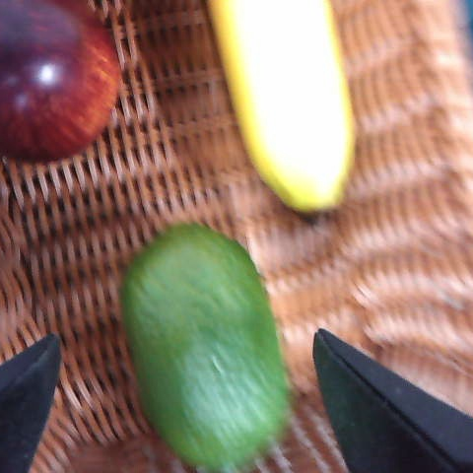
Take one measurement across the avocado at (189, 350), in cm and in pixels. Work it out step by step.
Physical size ≈ 4.7 cm
Edges: (134, 364), (275, 330)
Apparent size = √((275 − 134)² + (364 − 330)²) = 145 px
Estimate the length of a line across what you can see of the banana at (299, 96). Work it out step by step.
Physical size ≈ 3.9 cm
Edges: (235, 112), (347, 85)
Apparent size = √((347 − 235)² + (112 − 85)²) = 115 px
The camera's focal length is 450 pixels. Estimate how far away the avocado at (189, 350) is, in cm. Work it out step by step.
Distance = focal length × physical size / apparent size = 450 × 4.7 / 145 = 14.6 cm
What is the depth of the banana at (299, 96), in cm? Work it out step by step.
Distance = focal length × physical size / apparent size = 450 × 3.9 / 115 = 15.3 cm
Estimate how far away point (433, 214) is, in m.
0.15
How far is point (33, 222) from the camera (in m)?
0.19
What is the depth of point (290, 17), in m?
0.15
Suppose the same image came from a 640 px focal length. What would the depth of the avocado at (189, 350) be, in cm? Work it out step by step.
Distance = focal length × physical size / apparent size = 640 × 4.7 / 145 = 20.7 cm
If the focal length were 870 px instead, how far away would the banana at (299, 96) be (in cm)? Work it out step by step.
Distance = focal length × physical size / apparent size = 870 × 3.9 / 115 = 29.5 cm
